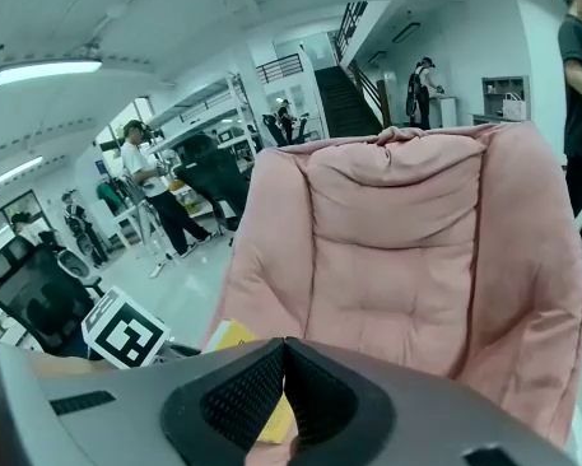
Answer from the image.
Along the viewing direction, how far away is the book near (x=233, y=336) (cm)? 26.0 centimeters
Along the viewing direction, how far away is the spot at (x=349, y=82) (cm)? 397.9 centimeters
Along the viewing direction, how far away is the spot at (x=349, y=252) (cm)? 40.6 centimeters
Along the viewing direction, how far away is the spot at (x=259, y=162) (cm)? 45.7 centimeters
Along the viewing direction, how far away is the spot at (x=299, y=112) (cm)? 431.3 centimeters
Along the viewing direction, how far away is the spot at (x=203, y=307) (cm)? 131.8 centimeters
